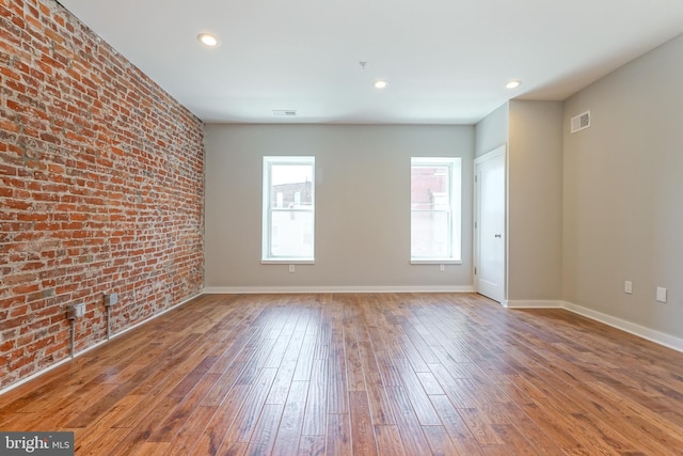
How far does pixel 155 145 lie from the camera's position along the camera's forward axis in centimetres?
362

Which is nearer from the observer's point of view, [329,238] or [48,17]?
[48,17]

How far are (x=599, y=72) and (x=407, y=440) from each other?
13.3ft

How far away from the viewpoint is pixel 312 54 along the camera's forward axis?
9.78 ft

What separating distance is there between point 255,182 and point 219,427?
388cm

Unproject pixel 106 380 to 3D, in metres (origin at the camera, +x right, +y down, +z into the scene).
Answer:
(-1.58, 1.02, 2.10)

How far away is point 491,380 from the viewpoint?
2.12m

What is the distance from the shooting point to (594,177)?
358 centimetres

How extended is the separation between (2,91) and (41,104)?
260 millimetres

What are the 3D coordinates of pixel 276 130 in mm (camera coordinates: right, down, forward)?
(-1030, -1549, 4996)

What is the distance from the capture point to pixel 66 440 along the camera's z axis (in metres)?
1.50

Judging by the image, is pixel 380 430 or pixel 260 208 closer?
pixel 380 430

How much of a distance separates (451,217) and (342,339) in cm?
322

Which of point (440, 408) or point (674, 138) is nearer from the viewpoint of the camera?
point (440, 408)

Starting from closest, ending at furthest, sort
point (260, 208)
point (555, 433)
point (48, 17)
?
point (555, 433) → point (48, 17) → point (260, 208)

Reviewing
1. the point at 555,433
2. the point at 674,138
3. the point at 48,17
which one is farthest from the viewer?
the point at 674,138

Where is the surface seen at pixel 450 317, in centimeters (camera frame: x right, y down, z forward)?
(126, 103, 361)

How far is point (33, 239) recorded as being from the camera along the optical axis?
2115mm

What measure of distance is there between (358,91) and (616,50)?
251 cm

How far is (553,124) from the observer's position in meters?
4.09

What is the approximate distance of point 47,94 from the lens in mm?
2242

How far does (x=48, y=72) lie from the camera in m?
2.25

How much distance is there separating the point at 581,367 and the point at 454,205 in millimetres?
3240
